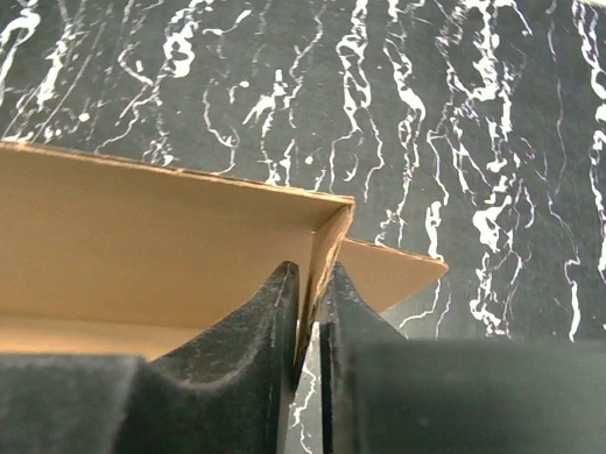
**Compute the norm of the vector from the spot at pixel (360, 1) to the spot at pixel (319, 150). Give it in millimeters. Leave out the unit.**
171

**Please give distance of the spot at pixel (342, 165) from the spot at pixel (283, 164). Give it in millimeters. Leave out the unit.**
52

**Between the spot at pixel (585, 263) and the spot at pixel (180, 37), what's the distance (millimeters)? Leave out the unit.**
429

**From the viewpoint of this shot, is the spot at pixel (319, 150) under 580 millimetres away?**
yes

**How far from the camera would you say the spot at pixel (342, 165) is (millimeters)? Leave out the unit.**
447

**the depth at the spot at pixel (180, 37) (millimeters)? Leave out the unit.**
453

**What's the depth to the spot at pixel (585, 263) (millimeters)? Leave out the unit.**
462

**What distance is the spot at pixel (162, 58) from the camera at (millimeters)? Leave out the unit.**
445

